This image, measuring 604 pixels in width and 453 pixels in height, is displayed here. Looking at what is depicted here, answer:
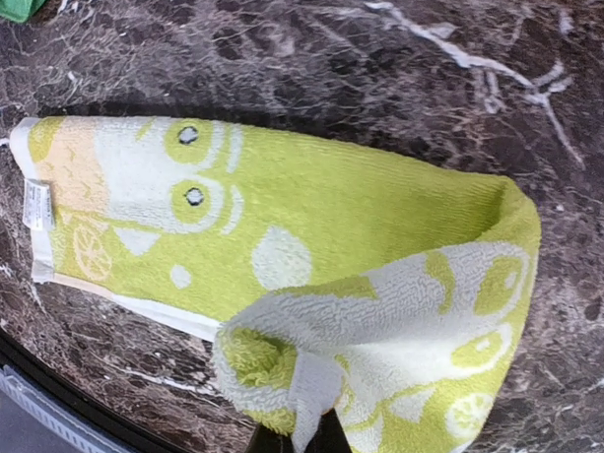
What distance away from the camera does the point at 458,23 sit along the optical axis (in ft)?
0.423

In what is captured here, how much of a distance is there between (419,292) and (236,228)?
0.316 ft

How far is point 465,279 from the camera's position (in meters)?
0.097

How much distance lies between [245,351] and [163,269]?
116 millimetres

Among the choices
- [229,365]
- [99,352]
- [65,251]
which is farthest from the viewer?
[99,352]

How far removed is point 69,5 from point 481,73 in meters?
0.246

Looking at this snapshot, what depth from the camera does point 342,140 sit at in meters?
0.153

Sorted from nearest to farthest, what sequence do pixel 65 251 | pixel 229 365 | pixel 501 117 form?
pixel 229 365, pixel 501 117, pixel 65 251

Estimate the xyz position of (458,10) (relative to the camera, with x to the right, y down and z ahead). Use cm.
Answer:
(7.6, -10.3, 12.7)

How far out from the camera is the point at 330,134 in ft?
0.502

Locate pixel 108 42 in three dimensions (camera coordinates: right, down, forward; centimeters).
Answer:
(-11.2, -10.6, 15.3)

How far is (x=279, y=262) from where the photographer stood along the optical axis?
0.539 feet

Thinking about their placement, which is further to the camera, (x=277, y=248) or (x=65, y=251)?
(x=65, y=251)

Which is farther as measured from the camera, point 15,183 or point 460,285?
point 15,183

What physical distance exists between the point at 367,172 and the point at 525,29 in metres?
0.114

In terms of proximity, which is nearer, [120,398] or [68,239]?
[68,239]

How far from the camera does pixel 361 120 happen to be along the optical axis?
0.149 meters

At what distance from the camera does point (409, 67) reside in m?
0.139

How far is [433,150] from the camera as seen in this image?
0.485 feet

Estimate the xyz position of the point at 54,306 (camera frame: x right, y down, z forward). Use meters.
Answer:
(-0.195, 0.064, 0.213)

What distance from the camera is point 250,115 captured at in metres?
0.155

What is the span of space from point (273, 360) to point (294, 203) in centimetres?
8.8

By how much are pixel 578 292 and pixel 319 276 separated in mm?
159
